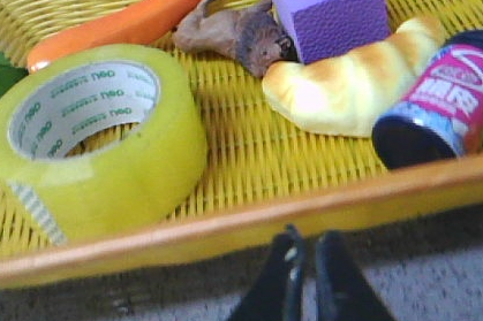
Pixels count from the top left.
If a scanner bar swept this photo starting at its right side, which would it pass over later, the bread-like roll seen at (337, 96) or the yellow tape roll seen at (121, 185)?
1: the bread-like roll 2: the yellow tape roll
2
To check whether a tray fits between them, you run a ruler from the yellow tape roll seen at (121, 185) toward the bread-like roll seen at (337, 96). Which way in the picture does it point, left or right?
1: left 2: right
2
